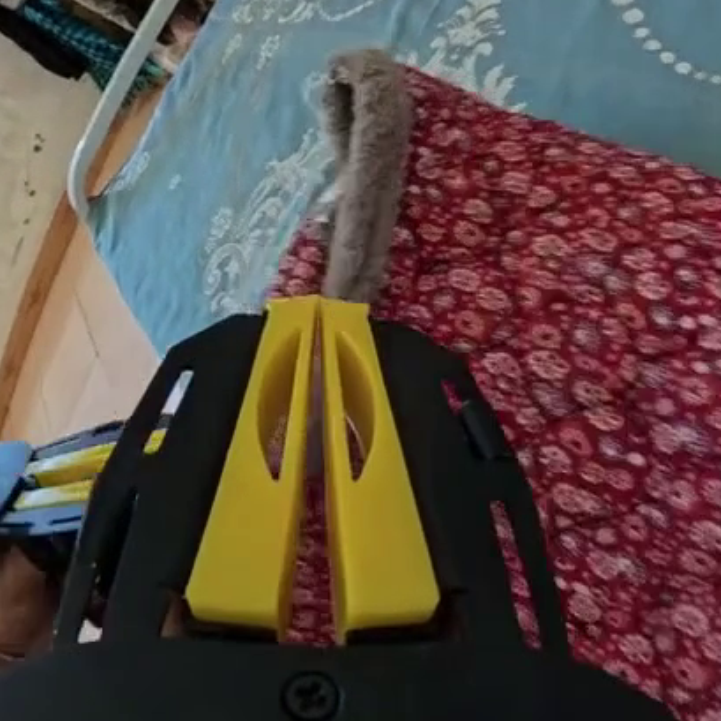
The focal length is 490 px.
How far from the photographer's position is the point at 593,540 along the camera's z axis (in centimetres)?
18.7

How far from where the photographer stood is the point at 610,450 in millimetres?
187

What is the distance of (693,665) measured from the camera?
0.153 m

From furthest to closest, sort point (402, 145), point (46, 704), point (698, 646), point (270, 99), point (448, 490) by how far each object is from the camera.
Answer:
point (270, 99), point (402, 145), point (698, 646), point (448, 490), point (46, 704)

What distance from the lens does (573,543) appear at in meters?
0.192

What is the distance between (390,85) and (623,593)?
25.6cm

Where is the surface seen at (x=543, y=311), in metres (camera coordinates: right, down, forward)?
(0.082, -0.021, 0.215)

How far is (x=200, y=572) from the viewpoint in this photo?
0.208 feet

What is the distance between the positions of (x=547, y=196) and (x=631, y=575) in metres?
0.171

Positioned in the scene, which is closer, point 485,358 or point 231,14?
point 485,358

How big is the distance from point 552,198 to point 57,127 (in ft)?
7.773

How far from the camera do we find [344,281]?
0.242 m

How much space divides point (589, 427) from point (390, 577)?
156mm

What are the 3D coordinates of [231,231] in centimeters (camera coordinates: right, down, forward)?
(-11.9, -11.8, 43.8)

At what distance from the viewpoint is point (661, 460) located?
0.174m

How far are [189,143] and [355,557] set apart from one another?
0.575m

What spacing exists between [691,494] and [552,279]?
0.108 metres

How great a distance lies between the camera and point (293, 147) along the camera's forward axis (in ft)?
1.337

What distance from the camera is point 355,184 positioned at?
0.780 ft

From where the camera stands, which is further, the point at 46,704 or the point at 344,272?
the point at 344,272

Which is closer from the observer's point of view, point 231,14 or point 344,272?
point 344,272

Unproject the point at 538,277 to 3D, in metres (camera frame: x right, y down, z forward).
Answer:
(0.082, -0.037, 0.219)

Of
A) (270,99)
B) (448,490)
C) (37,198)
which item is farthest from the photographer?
(37,198)
